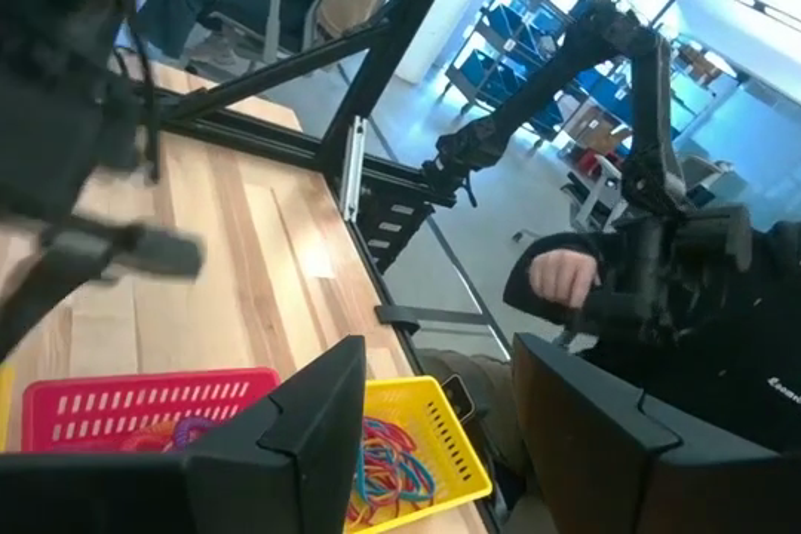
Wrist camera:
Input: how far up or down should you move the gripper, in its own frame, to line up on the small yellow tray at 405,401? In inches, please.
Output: down 8.4 inches
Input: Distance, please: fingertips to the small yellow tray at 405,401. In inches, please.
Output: roughly 14.0 inches
